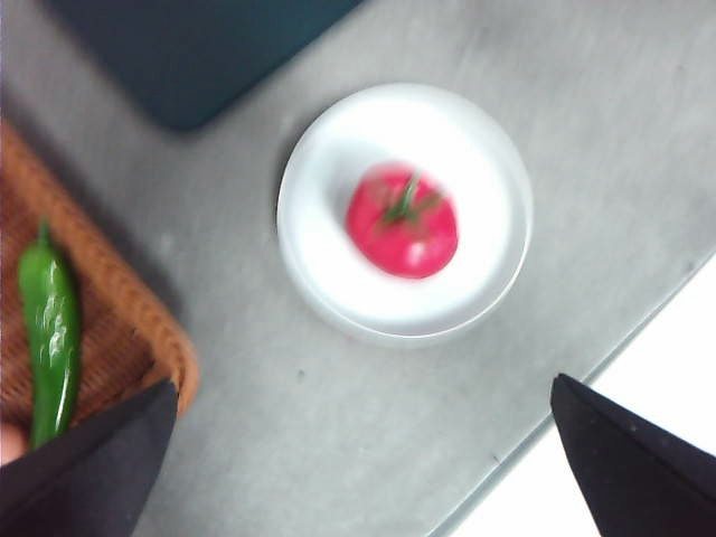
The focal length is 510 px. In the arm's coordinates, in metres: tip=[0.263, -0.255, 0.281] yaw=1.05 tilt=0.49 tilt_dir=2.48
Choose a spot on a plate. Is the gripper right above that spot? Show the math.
Plate: pixel (426, 128)
Spot straight below the gripper: (342, 353)
Gap right in the picture ≈ 0.064 m
Gap up in the picture ≈ 0.170 m
Picture right, in the arm's axes = (cos(yaw), sin(yaw)) = (cos(1.05), sin(1.05)) = (0.498, 0.867)
Picture up, in the arm's axes = (-sin(yaw), cos(yaw)) = (-0.867, 0.498)
Move = gap right × picture right + gap up × picture up = 0.064 × (0.498, 0.867) + 0.170 × (-0.867, 0.498) = (-0.116, 0.140) m
Goal = tip + move = (0.263, -0.255) + (-0.116, 0.140) = (0.147, -0.115) m
Length of the move = √((-0.116)² + 0.140²) = 0.182 m
Lined up (within 0.02 m)? 0.182 ≥ 0.02, so no
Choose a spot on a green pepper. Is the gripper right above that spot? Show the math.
Green pepper: pixel (50, 302)
Spot straight below the gripper: (342, 353)
Gap right in the picture ≈ -0.186 m
Gap up in the picture ≈ 0.035 m
Picture right, in the arm's axes = (cos(yaw), sin(yaw)) = (cos(1.05), sin(1.05)) = (0.498, 0.867)
Picture up, in the arm's axes = (-sin(yaw), cos(yaw)) = (-0.867, 0.498)
Move = gap right × picture right + gap up × picture up = -0.186 × (0.498, 0.867) + 0.035 × (-0.867, 0.498) = (-0.123, -0.144) m
Goal = tip + move = (0.263, -0.255) + (-0.123, -0.144) = (0.140, -0.399) m
Length of the move = √((-0.123)² + (-0.144)²) = 0.189 m
Lined up (within 0.02 m)? 0.189 ≥ 0.02, so no
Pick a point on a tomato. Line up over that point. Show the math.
Tomato: pixel (401, 224)
Spot straight below the gripper: (342, 353)
Gap right in the picture ≈ 0.038 m
Gap up in the picture ≈ 0.087 m
Picture right, in the arm's axes = (cos(yaw), sin(yaw)) = (cos(1.05), sin(1.05)) = (0.498, 0.867)
Picture up, in the arm's axes = (-sin(yaw), cos(yaw)) = (-0.867, 0.498)
Move = gap right × picture right + gap up × picture up = 0.038 × (0.498, 0.867) + 0.087 × (-0.867, 0.498) = (-0.057, 0.076) m
Goal = tip + move = (0.263, -0.255) + (-0.057, 0.076) = (0.206, -0.179) m
Length of the move = √((-0.057)² + 0.076²) = 0.095 m
Lined up already (within 0.02 m)? 0.095 ≥ 0.02, so no
